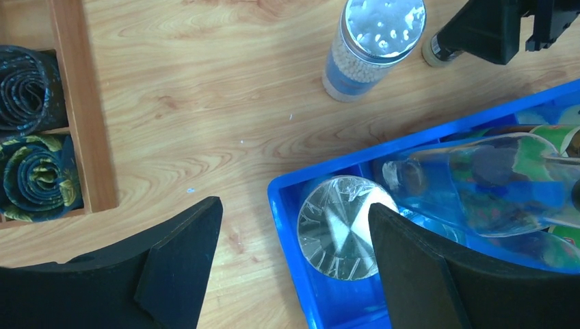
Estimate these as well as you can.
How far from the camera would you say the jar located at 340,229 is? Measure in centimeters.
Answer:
19.1 cm
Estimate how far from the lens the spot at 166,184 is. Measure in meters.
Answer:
0.347 m
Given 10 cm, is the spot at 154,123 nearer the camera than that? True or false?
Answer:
False
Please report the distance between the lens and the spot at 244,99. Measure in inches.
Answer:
13.7 in
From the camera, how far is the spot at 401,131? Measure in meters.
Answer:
0.351 m
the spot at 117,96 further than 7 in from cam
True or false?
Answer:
True
